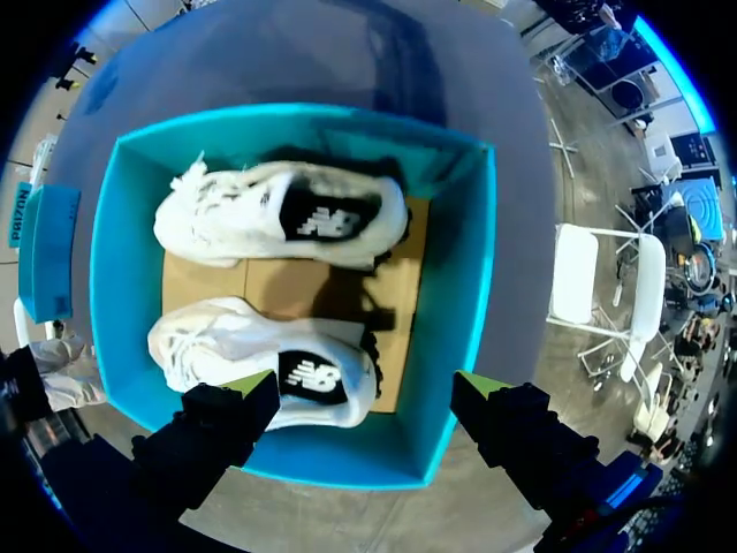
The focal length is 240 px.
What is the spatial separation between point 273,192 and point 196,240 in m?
0.100

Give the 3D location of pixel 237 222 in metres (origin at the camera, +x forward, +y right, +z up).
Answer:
(0.169, -0.101, 0.047)

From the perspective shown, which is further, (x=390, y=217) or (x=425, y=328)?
(x=425, y=328)

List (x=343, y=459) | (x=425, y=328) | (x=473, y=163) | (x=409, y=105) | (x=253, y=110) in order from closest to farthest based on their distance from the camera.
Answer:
(x=253, y=110) < (x=473, y=163) < (x=343, y=459) < (x=425, y=328) < (x=409, y=105)

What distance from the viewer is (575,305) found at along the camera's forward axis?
0.706 m

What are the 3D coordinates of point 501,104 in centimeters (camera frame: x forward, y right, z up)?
(28.8, 23.4, 30.8)

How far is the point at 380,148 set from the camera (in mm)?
182

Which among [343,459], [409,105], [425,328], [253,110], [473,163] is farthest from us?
[409,105]

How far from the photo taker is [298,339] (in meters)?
0.200

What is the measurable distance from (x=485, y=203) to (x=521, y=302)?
23.0cm

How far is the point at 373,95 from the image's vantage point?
0.893 feet

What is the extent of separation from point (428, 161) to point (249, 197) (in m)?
0.154

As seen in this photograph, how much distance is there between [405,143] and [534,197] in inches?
10.72

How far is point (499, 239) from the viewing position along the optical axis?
300mm

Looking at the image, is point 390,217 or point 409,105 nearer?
point 390,217

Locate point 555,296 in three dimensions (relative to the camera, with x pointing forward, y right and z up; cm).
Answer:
(69.3, 69.1, -5.3)

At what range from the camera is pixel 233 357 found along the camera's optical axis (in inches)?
7.10

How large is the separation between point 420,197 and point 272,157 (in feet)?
0.586

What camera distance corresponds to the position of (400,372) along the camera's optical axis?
29.3 cm

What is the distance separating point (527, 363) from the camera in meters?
0.321

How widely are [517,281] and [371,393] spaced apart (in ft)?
0.863

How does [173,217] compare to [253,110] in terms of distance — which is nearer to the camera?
[253,110]

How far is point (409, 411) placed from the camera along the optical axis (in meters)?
0.245
